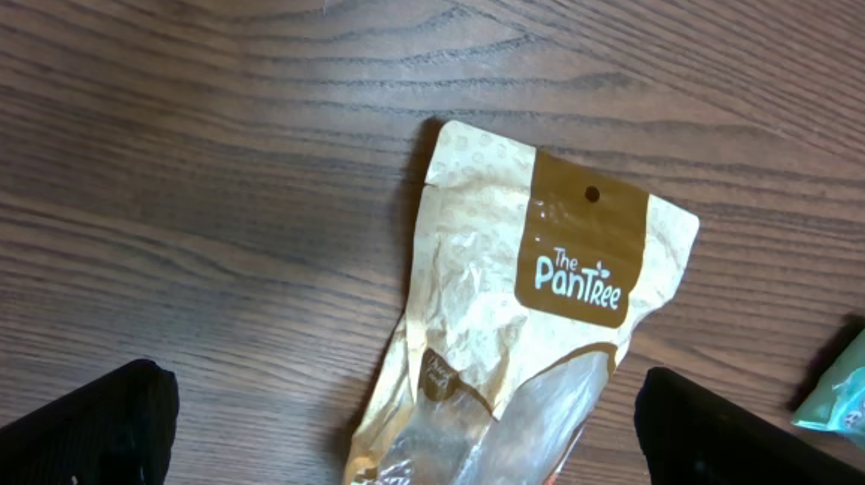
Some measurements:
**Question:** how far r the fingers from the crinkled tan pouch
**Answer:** 126 mm

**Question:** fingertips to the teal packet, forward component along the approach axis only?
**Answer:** 140 mm

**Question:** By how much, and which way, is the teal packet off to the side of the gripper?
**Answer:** 263 mm right

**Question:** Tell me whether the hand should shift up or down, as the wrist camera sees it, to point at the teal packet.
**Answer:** down

